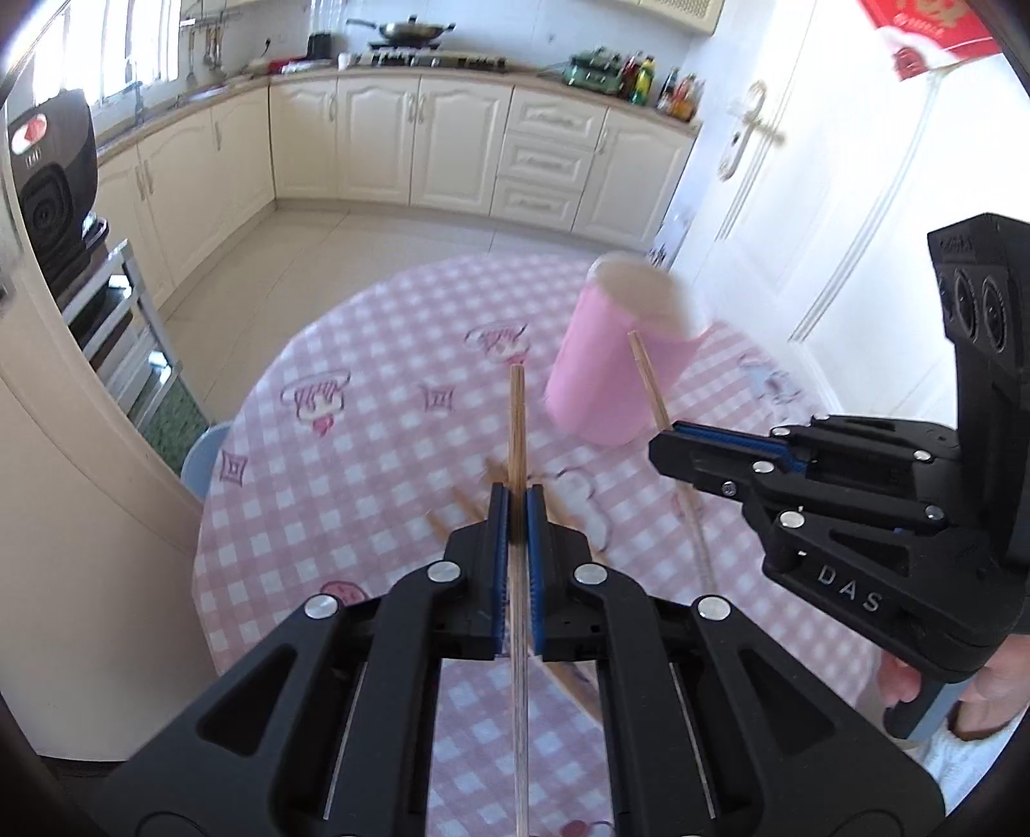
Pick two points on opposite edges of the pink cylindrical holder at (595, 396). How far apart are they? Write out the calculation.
True size ≈ 12.5 cm
Edge pixels: (579, 437), (662, 271)
Size in pixels = √((662 - 579)² + (437 - 271)²) = 186 px
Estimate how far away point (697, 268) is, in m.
0.805
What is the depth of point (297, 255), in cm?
146.6
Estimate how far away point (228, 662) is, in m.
0.134
